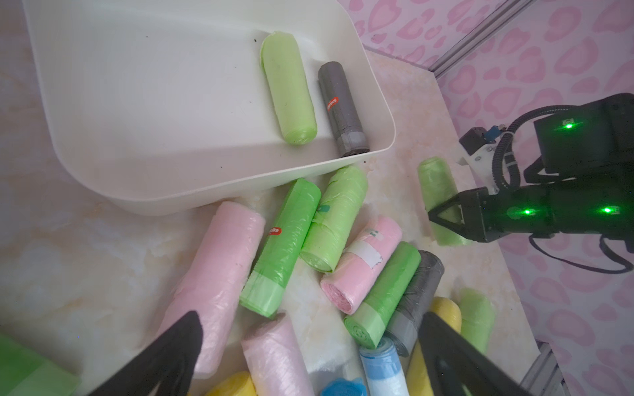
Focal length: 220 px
<question>what depth is the spot at pixel column 398, row 296 at
Measure in mm. A rough figure will do.</question>
<answer>297 mm, roughly.</answer>
<question>What is the distance between the camera and the spot at pixel column 121, row 235, in mm? A rough figure will do.</question>
<answer>The camera is 200 mm from the spot at pixel column 121, row 235.</answer>
<question>What distance is the spot at pixel column 496, row 23 from the camera at, in mm? A rough figure will do.</question>
<answer>Somewhere near 555 mm.</answer>
<question>I'd like the distance from the camera to the spot at pixel column 519, row 15. Measure in mm. A rough figure will do.</question>
<answer>I'd estimate 538 mm.</answer>
<question>How far does the spot at pixel column 497, row 274 lie from the point of view of this shot, in mm? A rough figure will do.</question>
<answer>It's roughly 518 mm from the lens.</answer>
<question>Depth estimate for the spot at pixel column 558, row 100, please. Measure in mm. A rough figure will do.</question>
<answer>Depth: 507 mm.</answer>
